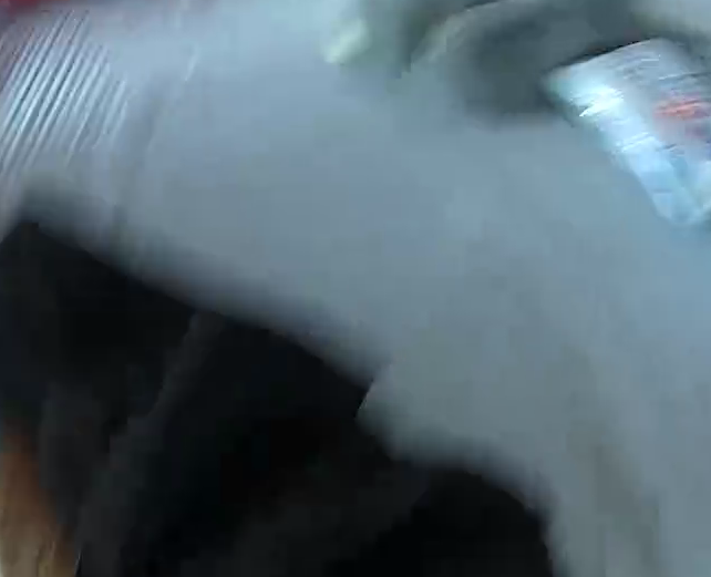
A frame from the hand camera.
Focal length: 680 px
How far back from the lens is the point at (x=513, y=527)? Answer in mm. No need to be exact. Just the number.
203
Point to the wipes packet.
(x=676, y=120)
